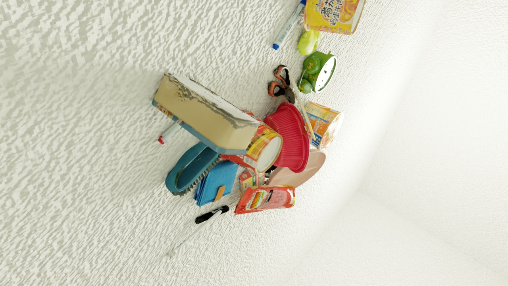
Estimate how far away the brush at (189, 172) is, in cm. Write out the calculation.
Edges: (210, 148), (168, 190)
Actual size across the view ≈ 12.2 cm
Size in pixels = sqrt((210 - 168)^2 + (190 - 148)^2) = 59 px
Focal length ≈ 360 px
Depth = focal length * actual size / size in pixels = 360 * 12.2 / 59 = 74.4 cm
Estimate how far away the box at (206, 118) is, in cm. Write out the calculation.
Edges: (158, 86), (249, 144)
Actual size across the view ≈ 17.3 cm
Size in pixels = sqrt((249 - 158)^2 + (144 - 86)^2) = 108 px
Depth = focal length * actual size / size in pixels = 360 * 17.3 / 108 = 57.7 cm
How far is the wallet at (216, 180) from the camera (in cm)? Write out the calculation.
Edges: (236, 164), (197, 205)
Actual size across the view ≈ 14.2 cm
Size in pixels = sqrt((236 - 197)^2 + (205 - 164)^2) = 57 px
Depth = focal length * actual size / size in pixels = 360 * 14.2 / 57 = 89.7 cm
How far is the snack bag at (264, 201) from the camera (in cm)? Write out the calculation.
Edges: (237, 204), (295, 196)
Actual size across the view ≈ 17.8 cm
Size in pixels = sqrt((295 - 237)^2 + (204 - 196)^2) = 59 px
Depth = focal length * actual size / size in pixels = 360 * 17.8 / 59 = 108.6 cm
